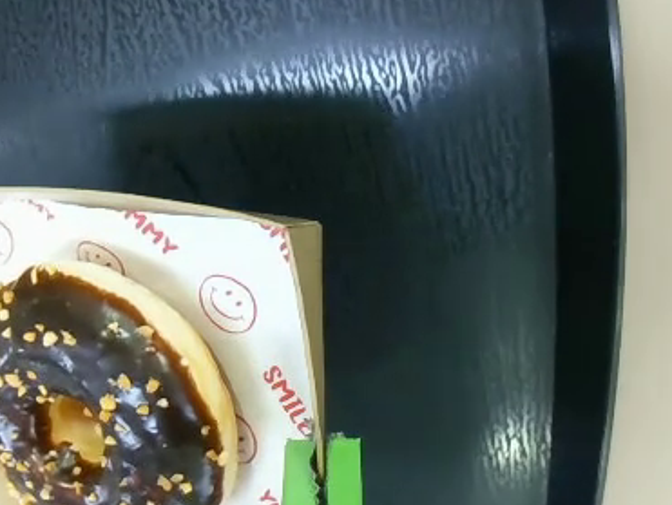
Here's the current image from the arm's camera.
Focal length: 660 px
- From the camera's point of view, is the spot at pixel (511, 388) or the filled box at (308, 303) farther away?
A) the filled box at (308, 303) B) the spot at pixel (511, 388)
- B
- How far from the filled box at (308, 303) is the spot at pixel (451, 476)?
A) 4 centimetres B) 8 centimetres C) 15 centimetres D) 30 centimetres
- C
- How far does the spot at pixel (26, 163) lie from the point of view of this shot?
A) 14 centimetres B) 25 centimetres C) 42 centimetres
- B
